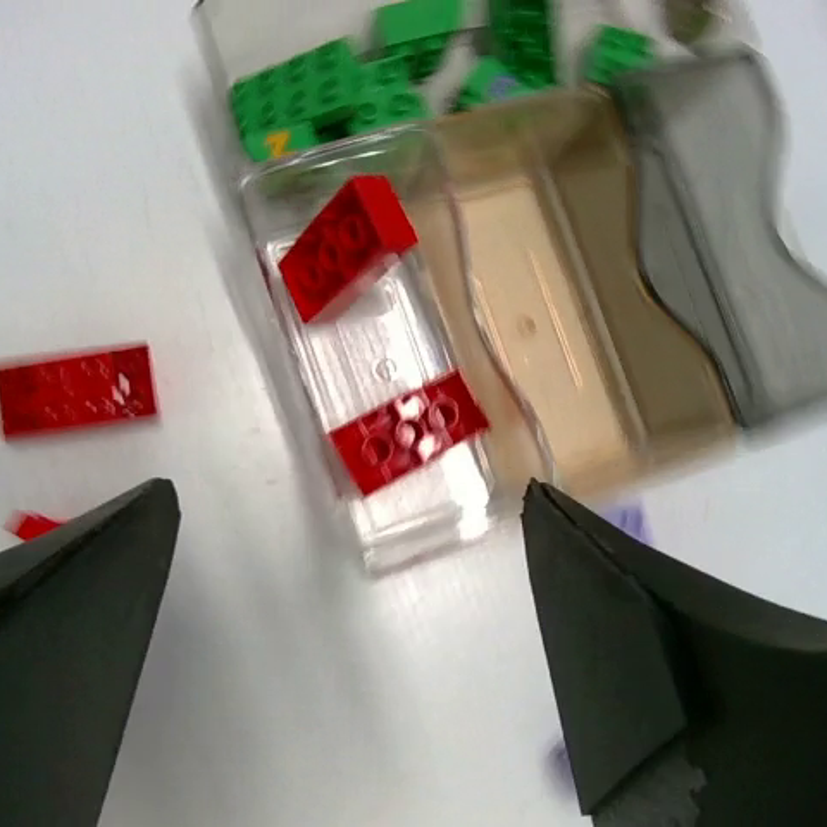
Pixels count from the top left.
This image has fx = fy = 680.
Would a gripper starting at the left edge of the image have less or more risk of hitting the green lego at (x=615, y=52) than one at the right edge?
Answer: less
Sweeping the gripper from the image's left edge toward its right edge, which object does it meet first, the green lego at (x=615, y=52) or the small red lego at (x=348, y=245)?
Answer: the small red lego
